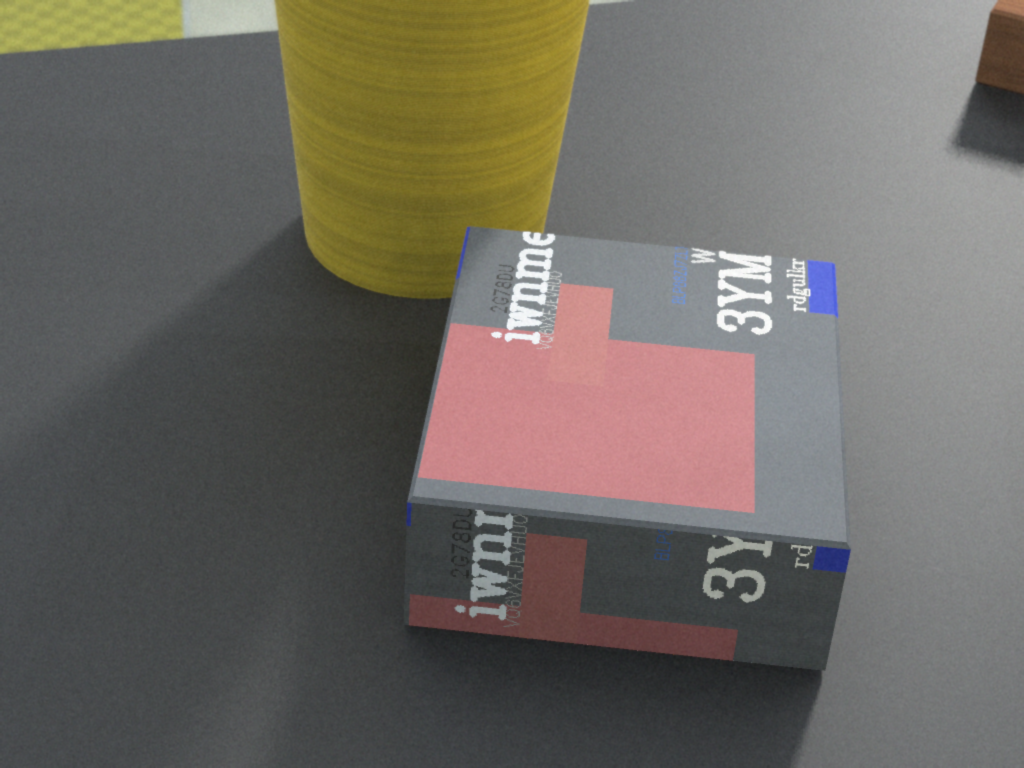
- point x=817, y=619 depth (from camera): 13 inches
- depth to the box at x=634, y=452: 13 inches
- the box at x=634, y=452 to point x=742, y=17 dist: 9 inches
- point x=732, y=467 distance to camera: 13 inches
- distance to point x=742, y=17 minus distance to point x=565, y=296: 6 inches
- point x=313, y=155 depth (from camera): 16 inches
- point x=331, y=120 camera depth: 16 inches
